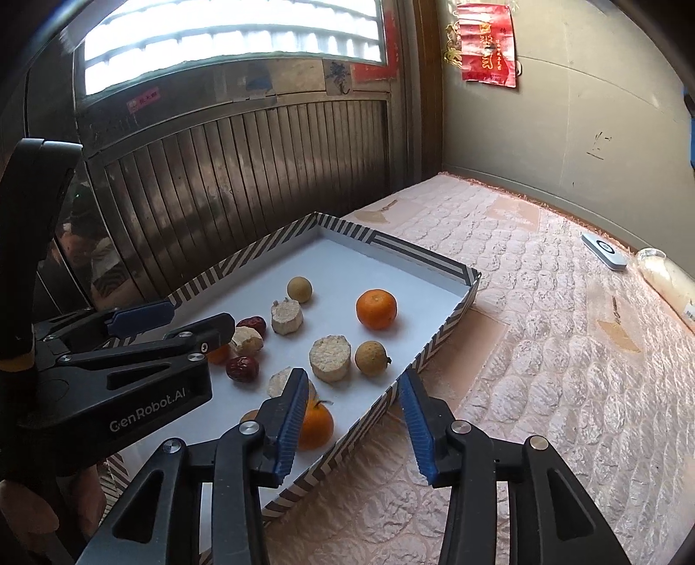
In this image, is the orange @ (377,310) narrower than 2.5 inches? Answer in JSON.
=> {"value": true}
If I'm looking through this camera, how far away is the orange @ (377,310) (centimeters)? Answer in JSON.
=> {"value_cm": 21}
